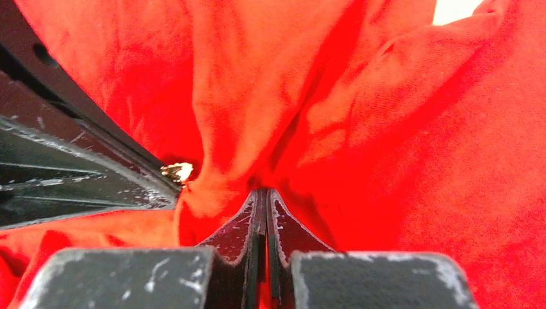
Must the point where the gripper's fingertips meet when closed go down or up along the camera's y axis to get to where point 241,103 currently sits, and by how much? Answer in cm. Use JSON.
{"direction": "up", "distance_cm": 4.9}

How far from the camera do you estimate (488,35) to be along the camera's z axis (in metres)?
0.127

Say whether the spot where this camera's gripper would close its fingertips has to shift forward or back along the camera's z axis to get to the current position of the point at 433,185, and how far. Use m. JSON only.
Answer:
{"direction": "back", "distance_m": 0.019}

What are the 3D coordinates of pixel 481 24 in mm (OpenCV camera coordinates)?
(95, -60, 126)

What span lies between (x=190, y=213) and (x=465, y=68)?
5.97 inches

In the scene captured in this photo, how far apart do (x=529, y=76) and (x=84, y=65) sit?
10.34 inches

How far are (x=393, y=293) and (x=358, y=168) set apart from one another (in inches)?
4.42

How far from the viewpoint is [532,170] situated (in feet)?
0.393

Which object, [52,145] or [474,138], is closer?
[52,145]

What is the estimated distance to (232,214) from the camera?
14.6 cm

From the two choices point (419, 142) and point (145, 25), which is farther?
point (145, 25)

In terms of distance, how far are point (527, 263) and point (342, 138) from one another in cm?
9.4

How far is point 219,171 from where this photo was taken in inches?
5.44

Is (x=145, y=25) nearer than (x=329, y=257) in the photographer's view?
No

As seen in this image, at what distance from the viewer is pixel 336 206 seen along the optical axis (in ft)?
0.458

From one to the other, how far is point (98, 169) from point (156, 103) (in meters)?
0.072

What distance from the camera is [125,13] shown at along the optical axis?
0.622 ft

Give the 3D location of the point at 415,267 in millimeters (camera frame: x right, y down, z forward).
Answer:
(17, 13, 32)

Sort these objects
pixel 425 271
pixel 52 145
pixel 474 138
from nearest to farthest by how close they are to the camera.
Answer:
pixel 425 271 < pixel 52 145 < pixel 474 138

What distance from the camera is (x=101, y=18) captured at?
196mm

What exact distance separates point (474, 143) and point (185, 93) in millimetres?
155

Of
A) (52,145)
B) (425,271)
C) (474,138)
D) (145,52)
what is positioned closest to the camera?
(425,271)

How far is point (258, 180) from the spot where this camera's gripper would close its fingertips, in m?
0.009

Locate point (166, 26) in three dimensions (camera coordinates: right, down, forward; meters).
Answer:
(-0.069, -0.084, 0.179)

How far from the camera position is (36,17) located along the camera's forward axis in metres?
0.216

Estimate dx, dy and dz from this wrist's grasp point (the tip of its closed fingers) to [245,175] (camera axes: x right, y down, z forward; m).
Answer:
(-0.010, -0.011, -0.010)

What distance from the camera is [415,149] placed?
0.437 ft
